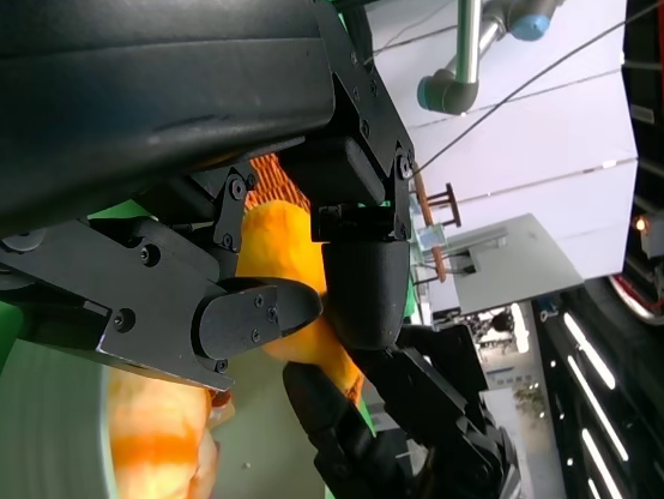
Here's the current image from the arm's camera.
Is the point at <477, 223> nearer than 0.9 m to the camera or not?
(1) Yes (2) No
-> (2) No
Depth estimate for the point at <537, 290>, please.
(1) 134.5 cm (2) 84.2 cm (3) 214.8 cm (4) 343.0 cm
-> (1) 134.5 cm
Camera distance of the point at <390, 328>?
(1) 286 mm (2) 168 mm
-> (2) 168 mm
